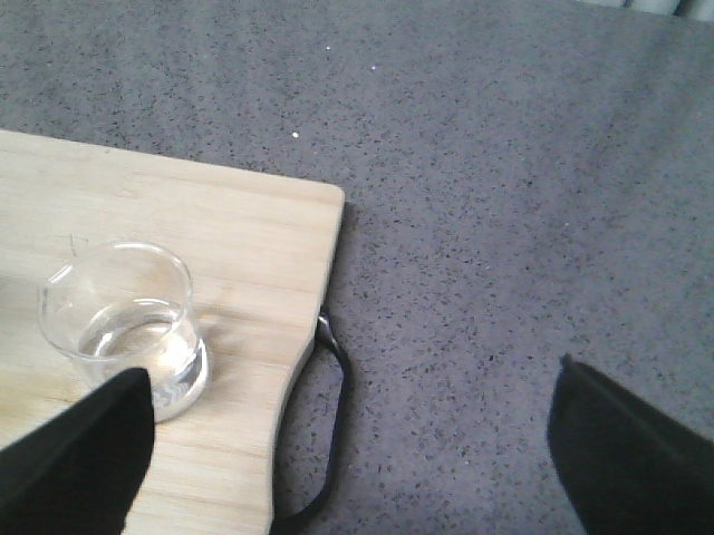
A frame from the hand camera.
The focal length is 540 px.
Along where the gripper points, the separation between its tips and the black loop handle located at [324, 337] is 13 cm.
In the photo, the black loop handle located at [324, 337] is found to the left of the gripper.
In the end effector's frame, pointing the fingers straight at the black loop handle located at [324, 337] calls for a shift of 2 cm to the left and 6 cm down.
